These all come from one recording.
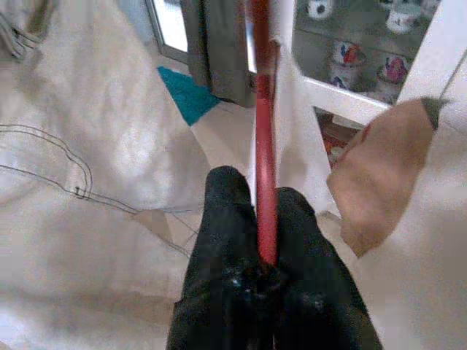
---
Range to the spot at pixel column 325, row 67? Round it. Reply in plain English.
It's roughly 26 in from the lens.
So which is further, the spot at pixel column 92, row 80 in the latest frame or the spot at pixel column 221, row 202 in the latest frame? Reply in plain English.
The spot at pixel column 92, row 80 in the latest frame, it's more distant.
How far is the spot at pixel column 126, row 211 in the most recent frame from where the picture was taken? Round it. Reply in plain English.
Roughly 14 in from the viewpoint.
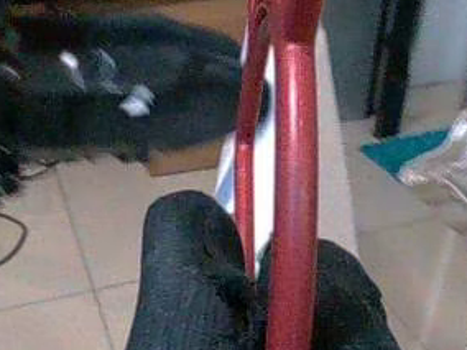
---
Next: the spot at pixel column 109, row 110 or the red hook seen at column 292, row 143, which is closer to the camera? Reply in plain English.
Closer: the red hook seen at column 292, row 143
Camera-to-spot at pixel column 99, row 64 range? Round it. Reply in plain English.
About 7 in from the camera.
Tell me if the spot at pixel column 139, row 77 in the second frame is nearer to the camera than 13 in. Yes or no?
yes
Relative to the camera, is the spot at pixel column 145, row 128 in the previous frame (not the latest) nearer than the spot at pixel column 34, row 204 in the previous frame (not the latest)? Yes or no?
no
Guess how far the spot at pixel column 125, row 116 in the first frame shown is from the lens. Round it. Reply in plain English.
14 in or so.
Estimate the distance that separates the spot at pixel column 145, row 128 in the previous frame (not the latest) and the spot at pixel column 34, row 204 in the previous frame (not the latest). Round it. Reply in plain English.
It comes to 6 in.
